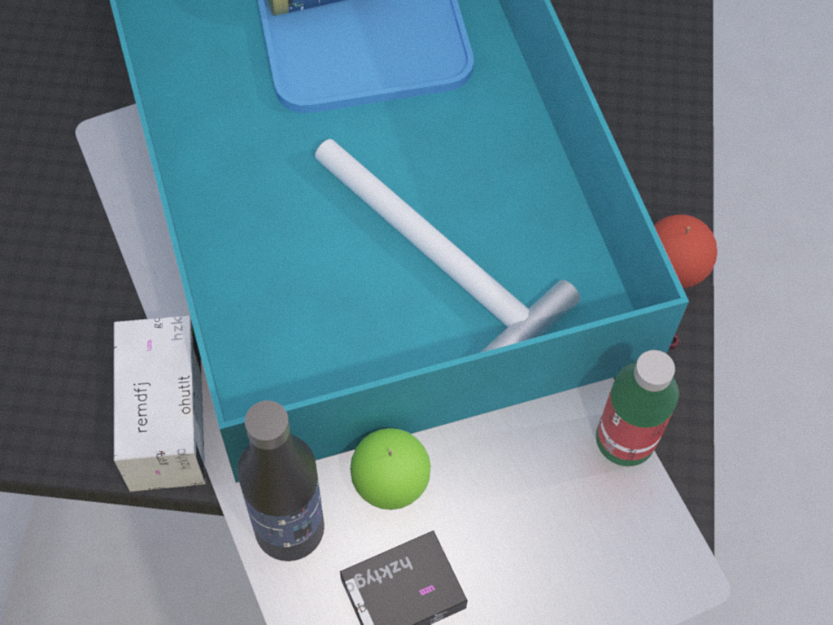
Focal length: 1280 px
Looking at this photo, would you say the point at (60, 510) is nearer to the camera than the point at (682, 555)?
No.
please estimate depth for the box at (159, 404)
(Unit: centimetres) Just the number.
107
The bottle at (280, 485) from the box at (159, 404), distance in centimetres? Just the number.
17
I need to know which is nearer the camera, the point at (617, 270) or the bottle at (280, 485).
bottle at (280, 485)
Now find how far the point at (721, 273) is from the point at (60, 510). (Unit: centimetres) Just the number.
110
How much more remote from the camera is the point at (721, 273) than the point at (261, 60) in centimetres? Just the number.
77
